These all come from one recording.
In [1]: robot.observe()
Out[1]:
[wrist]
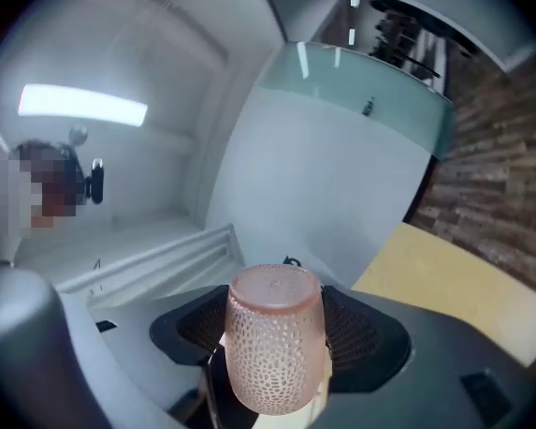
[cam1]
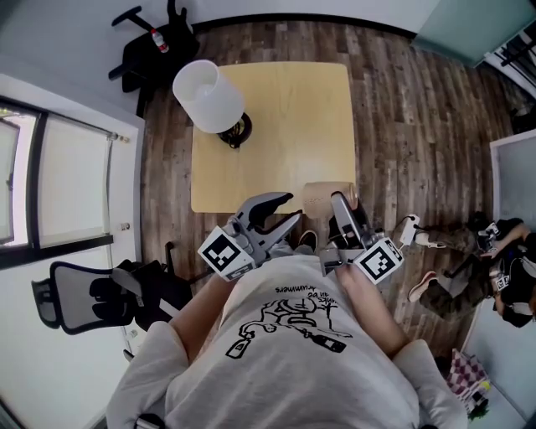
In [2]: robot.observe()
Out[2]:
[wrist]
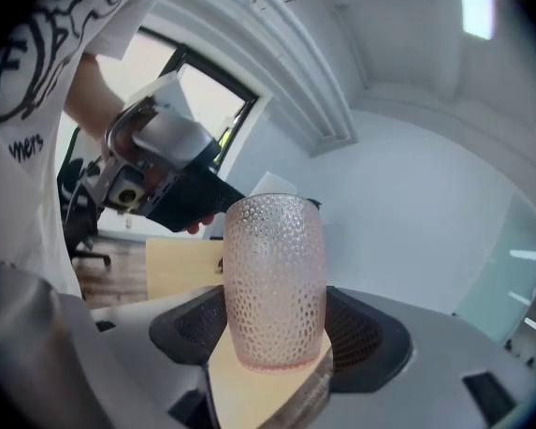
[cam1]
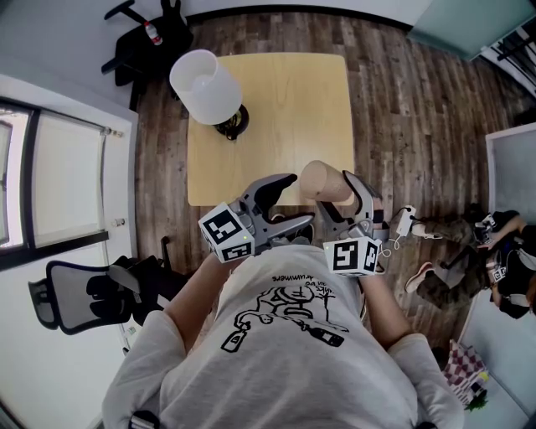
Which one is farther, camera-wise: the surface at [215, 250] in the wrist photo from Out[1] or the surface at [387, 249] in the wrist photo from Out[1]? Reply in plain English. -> The surface at [215, 250] in the wrist photo from Out[1], by depth.
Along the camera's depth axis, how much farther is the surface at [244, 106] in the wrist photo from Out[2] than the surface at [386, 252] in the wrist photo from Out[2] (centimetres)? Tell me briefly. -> My estimate is 27 centimeters.
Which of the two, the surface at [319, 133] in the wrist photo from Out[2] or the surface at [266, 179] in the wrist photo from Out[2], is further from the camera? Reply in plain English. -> Probably the surface at [319, 133] in the wrist photo from Out[2].
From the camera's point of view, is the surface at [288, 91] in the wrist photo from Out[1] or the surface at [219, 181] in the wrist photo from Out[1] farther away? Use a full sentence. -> The surface at [219, 181] in the wrist photo from Out[1] is further away.
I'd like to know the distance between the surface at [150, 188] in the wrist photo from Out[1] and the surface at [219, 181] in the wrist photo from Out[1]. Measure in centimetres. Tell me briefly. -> Straight line: 120 centimeters.
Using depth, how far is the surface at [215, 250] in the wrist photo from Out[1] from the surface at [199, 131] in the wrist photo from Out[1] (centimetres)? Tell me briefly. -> Looks like 206 centimeters.
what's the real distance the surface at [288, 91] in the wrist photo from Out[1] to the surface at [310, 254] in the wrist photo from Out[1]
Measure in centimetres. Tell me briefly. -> Roughly 208 centimeters in a straight line.
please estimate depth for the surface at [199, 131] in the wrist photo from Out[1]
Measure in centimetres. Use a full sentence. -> The camera is 219 centimeters from the surface at [199, 131] in the wrist photo from Out[1].
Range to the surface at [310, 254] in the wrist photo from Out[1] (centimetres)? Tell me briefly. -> 168 centimeters or so.
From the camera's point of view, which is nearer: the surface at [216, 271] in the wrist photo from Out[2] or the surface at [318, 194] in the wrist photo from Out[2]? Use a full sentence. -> It looks like the surface at [216, 271] in the wrist photo from Out[2] is nearer.
